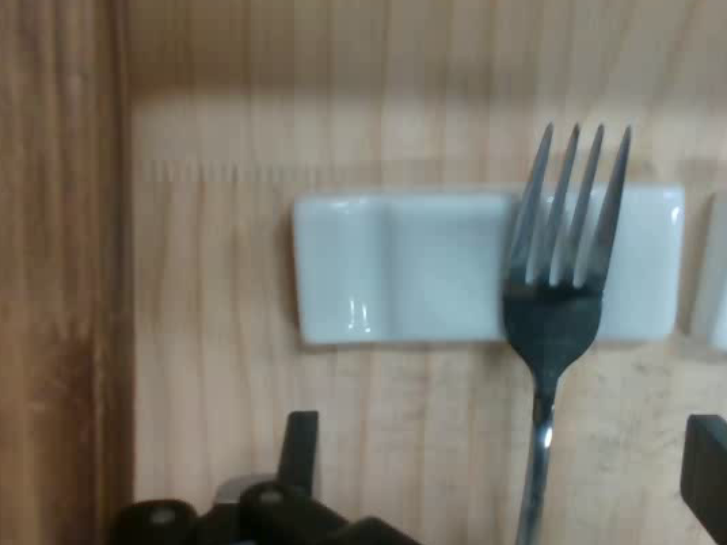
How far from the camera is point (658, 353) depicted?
0.251 metres

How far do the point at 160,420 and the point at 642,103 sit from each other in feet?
0.584

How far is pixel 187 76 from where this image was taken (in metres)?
0.251

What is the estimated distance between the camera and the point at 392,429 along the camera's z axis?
0.261 metres

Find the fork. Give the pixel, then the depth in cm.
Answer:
[554, 319], 23.1 cm

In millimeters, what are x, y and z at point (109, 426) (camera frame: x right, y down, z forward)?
(-48, 29, 155)

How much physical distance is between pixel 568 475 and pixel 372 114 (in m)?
0.128

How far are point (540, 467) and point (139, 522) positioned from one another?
14.3 centimetres

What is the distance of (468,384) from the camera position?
0.257m

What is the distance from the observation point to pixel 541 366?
23.3 cm

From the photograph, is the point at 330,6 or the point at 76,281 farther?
the point at 330,6

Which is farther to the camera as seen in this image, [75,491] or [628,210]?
[628,210]

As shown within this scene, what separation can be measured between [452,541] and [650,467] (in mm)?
66

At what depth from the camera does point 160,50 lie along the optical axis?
251mm

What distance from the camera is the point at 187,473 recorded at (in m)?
0.268

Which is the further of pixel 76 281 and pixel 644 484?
pixel 644 484

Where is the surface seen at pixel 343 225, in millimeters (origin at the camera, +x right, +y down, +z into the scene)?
(-6, -13, 233)

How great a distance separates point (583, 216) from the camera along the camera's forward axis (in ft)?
0.740
